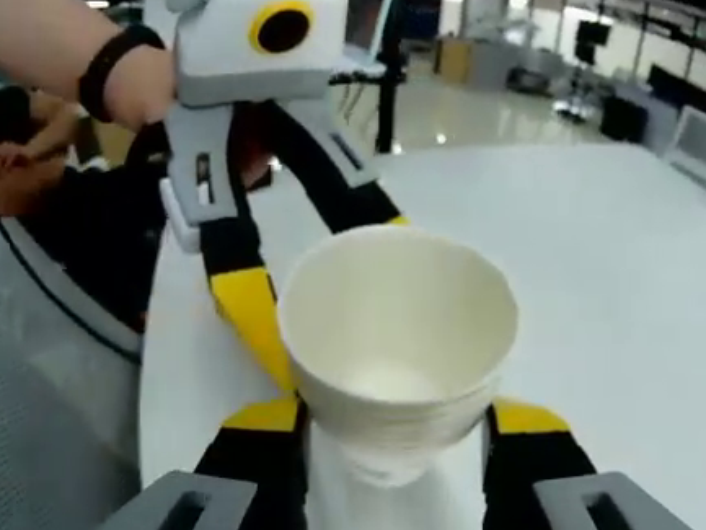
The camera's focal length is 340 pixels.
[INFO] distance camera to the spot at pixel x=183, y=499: 0.05 metres
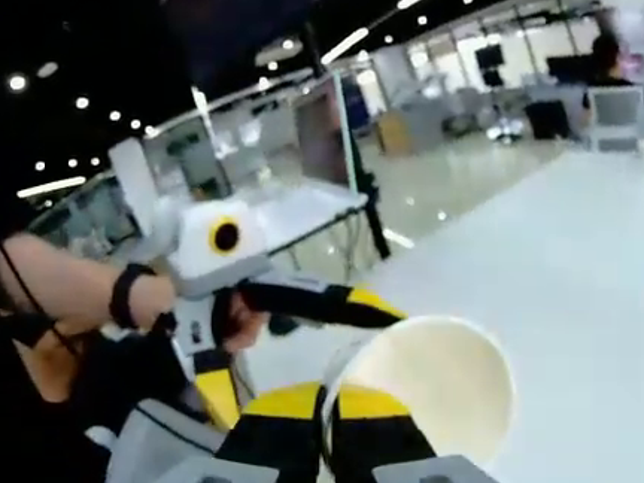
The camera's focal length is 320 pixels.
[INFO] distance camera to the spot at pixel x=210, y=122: 5.13 metres
